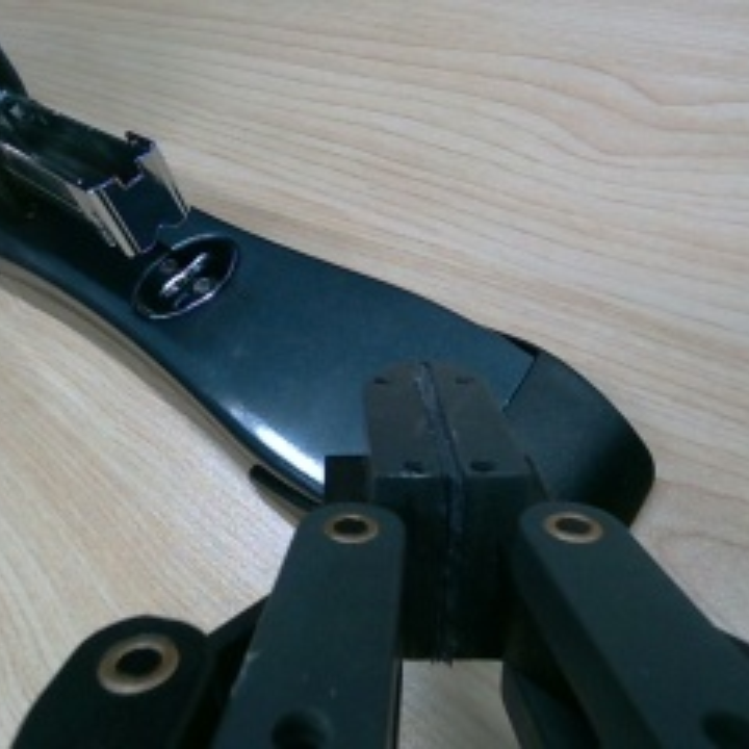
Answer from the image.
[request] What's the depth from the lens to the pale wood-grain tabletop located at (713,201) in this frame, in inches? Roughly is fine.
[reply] Approximately 6 inches.
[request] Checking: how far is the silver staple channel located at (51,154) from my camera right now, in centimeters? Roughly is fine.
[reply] Roughly 16 centimeters from the viewpoint.
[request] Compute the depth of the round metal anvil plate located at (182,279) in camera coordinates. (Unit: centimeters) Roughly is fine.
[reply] The depth is 16 centimeters.
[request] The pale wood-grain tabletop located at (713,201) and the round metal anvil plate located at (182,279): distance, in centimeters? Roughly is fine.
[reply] Straight line: 13 centimeters.
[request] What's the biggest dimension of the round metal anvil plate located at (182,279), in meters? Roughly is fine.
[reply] Looks like 0.03 meters.
